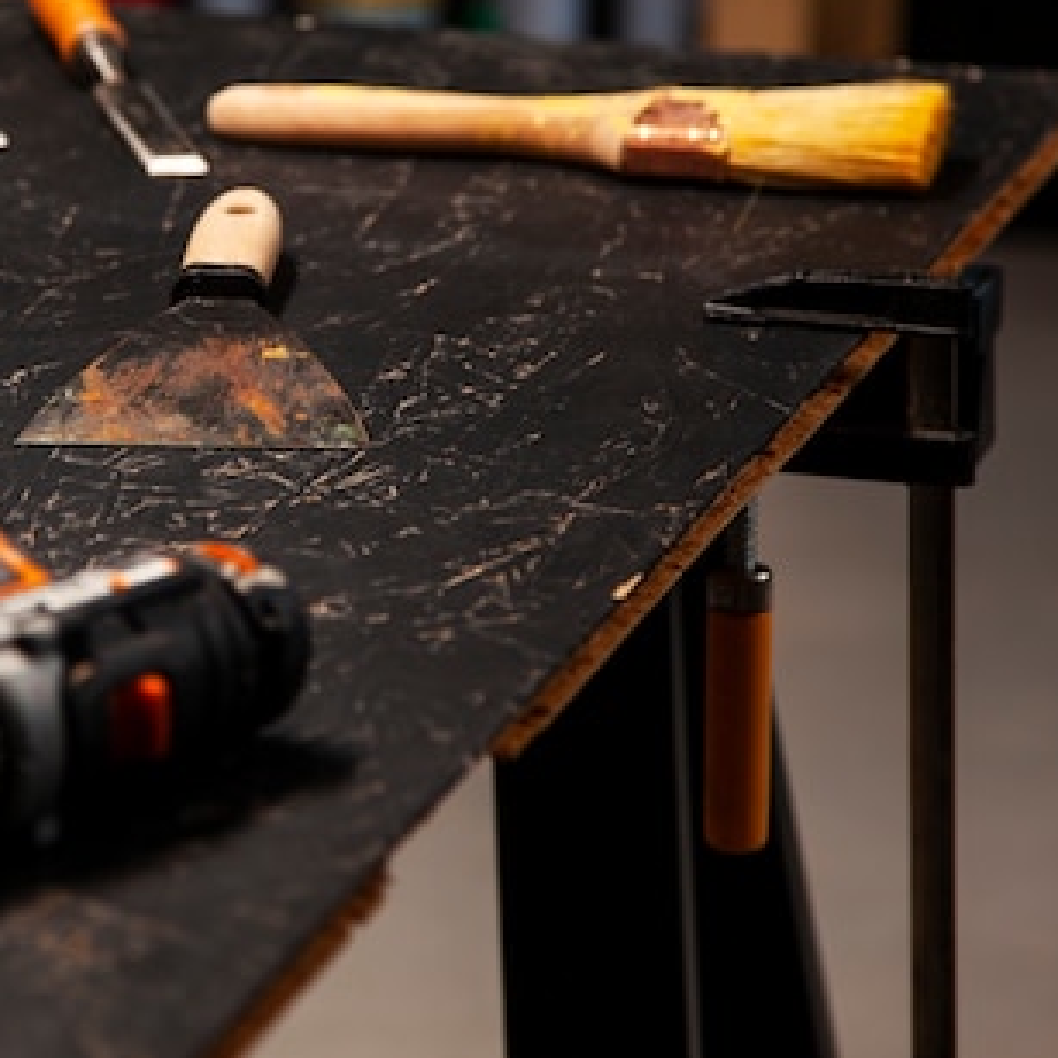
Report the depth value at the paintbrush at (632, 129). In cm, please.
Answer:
About 189.6 cm.
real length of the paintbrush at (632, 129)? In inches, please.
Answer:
It measures roughly 10.6 in.
